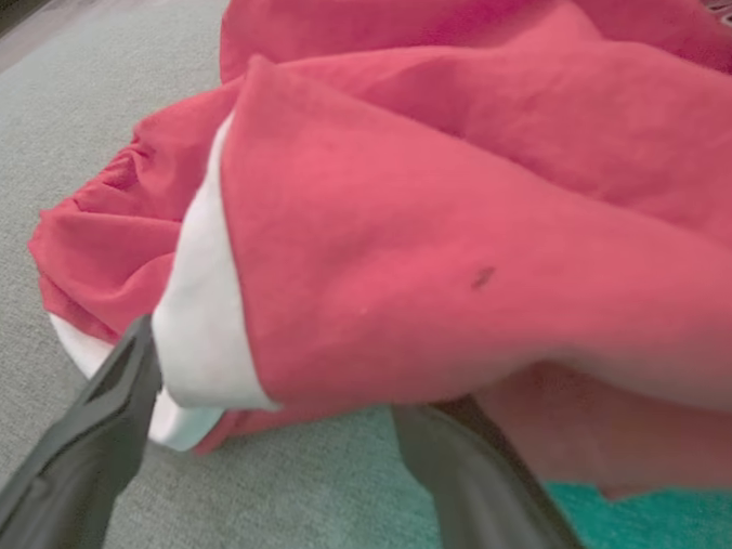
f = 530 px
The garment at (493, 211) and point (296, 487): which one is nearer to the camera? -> The garment at (493, 211).
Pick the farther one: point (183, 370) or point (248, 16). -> Point (248, 16).
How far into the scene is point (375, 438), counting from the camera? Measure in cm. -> 12.4 centimetres.
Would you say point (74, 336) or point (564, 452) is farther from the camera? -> Point (74, 336).
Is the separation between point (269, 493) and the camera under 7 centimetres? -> No.
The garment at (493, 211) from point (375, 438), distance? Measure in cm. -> 6.5 centimetres.
